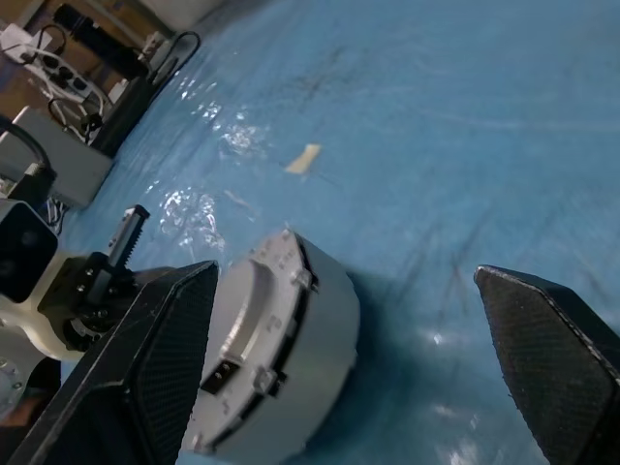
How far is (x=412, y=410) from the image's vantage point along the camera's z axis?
0.434ft

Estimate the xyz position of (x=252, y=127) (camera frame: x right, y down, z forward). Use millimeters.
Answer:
(-52, -105, 377)

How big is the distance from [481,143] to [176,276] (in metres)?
0.149

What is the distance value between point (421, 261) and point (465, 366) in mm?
48

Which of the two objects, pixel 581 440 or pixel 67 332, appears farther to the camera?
pixel 67 332

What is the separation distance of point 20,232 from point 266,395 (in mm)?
145

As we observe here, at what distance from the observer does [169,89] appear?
80.7 cm

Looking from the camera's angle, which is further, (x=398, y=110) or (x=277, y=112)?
(x=277, y=112)

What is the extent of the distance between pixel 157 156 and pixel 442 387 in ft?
1.758

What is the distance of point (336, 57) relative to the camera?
329 millimetres

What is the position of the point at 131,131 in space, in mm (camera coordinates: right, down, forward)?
(-383, -227, 840)

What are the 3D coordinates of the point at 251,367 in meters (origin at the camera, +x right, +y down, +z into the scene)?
(-0.018, 0.045, 0.127)

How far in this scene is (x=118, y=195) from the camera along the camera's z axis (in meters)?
0.591

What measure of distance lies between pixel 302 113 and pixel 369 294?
0.637 ft

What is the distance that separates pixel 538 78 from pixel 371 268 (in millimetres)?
114

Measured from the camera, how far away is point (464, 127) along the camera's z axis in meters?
0.185

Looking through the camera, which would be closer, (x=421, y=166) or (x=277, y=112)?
(x=421, y=166)

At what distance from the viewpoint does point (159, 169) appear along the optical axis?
0.524m

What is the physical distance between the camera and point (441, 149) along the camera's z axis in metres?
0.188

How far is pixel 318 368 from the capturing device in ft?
0.436

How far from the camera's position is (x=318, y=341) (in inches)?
5.25

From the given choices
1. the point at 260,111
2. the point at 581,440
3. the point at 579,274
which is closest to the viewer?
the point at 581,440

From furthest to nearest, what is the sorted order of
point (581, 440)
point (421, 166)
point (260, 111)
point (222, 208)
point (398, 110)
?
point (260, 111), point (222, 208), point (398, 110), point (421, 166), point (581, 440)
